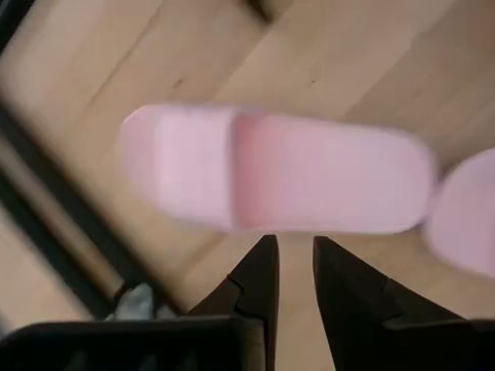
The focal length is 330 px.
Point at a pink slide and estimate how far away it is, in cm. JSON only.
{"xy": [242, 169], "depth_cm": 28.7}
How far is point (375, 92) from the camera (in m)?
0.257
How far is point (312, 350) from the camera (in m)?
0.284
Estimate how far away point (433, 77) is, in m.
0.247
